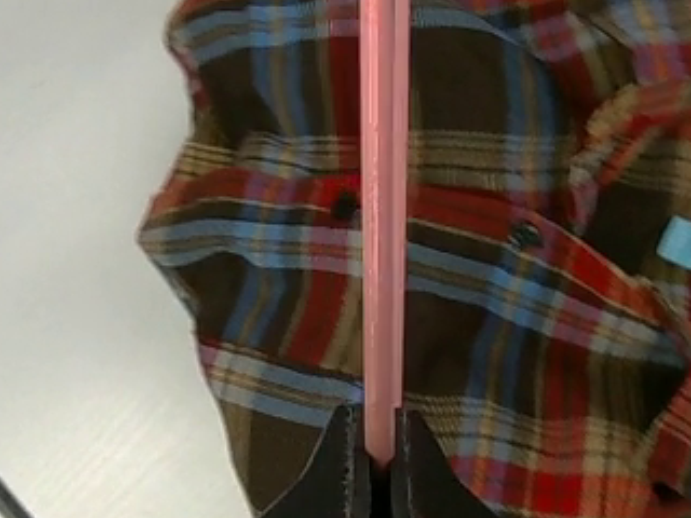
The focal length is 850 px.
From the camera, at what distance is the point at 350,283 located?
1.163 ft

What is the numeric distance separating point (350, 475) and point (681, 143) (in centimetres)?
31.6

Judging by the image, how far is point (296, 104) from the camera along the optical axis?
0.379m

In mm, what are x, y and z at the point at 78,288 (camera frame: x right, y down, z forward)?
(-143, 16, 462)

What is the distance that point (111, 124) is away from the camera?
478 mm

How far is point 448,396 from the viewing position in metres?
0.337

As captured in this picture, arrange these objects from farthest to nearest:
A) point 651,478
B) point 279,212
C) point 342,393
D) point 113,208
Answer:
point 113,208 > point 279,212 > point 342,393 > point 651,478

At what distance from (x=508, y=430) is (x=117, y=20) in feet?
1.057

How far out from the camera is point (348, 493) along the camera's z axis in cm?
10.1

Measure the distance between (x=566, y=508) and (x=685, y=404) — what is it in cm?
5.8

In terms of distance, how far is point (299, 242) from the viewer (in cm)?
36.0

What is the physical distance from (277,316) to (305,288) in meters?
0.017

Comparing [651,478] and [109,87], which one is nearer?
[651,478]

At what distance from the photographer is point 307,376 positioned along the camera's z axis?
0.348 meters

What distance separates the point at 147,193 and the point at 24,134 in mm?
82

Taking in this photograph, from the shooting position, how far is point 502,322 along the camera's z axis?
0.356 m

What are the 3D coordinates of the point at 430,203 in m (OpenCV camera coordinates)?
(0.036, -0.023, 0.354)

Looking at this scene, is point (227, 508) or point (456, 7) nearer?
point (456, 7)

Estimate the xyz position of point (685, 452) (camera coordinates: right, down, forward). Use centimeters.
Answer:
(12.6, 7.2, 30.3)

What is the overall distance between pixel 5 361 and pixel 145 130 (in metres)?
0.146

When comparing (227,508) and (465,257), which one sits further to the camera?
(227,508)

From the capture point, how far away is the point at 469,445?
1.060 ft

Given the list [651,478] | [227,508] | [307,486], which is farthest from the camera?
[227,508]
